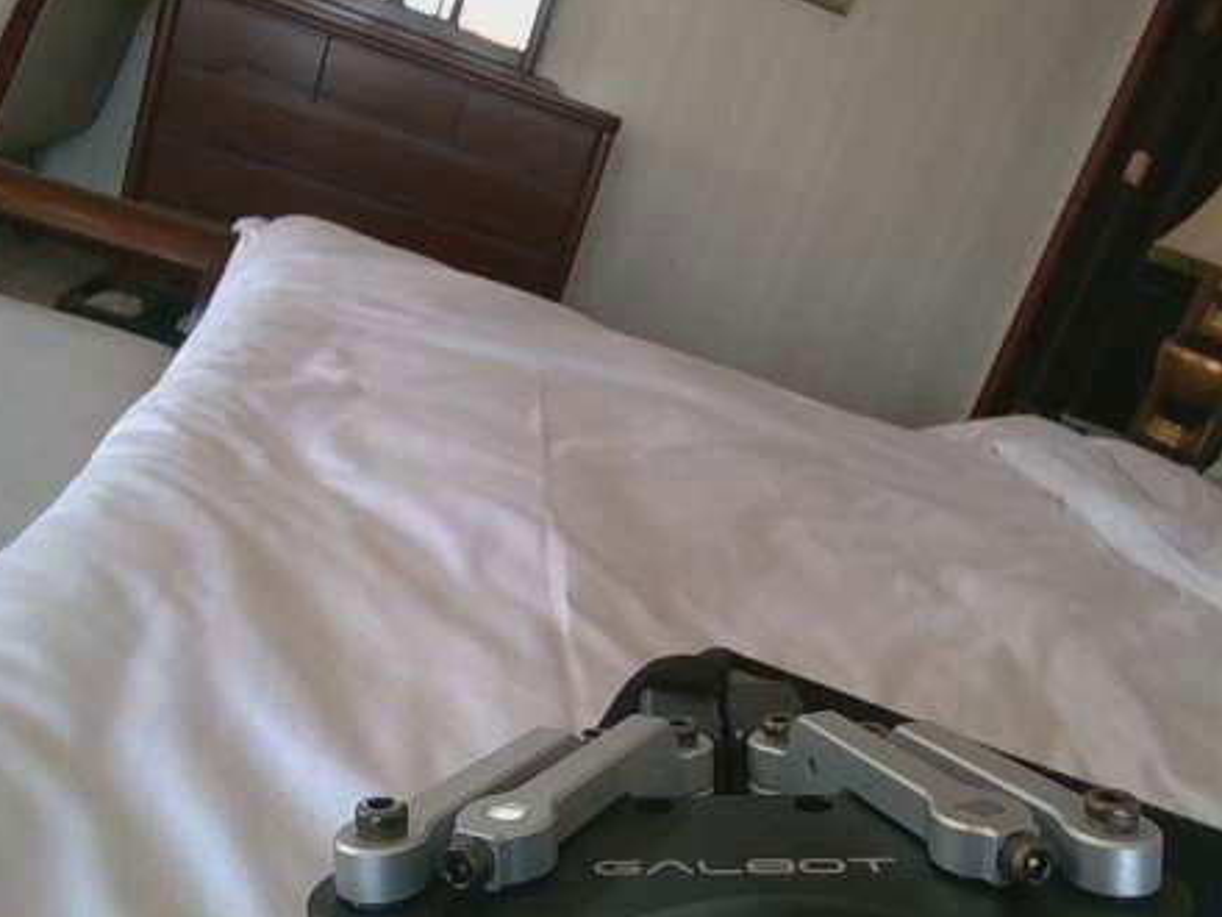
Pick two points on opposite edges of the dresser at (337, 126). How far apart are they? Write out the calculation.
True span ≈ 113.3 cm
Opposite edges: (149, 78), (595, 193)
Span in pixels = √((595 - 149)² + (193 - 78)²) = 461 px
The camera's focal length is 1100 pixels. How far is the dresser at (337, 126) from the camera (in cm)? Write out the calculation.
Depth = focal length · true span / span in pixels = 1100 · 113.3 / 461 = 270.3 cm
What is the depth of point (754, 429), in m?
1.23
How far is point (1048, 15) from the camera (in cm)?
346.7
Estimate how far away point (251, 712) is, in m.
0.48
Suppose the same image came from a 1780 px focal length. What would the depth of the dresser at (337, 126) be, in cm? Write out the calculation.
Depth = focal length · true span / span in pixels = 1780 · 113.3 / 461 = 437.5 cm
